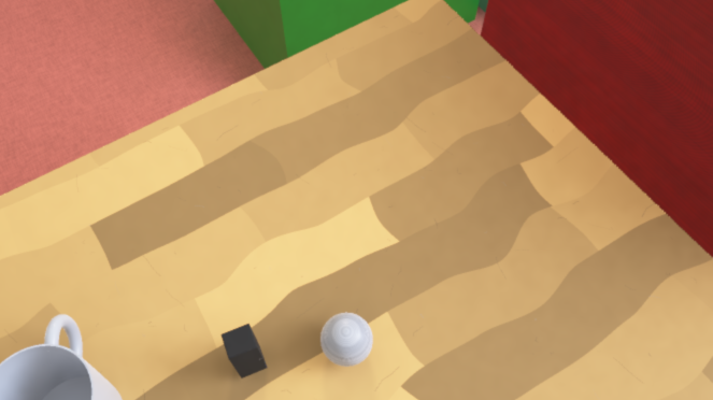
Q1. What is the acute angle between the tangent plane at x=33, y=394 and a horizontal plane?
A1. 87°.

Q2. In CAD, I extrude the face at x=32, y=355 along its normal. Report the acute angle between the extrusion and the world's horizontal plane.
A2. 2°.

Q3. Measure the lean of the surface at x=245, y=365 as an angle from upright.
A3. 0°.

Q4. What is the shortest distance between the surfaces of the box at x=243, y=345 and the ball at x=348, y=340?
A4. 1.9 in.

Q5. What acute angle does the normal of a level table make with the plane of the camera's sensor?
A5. 61°.

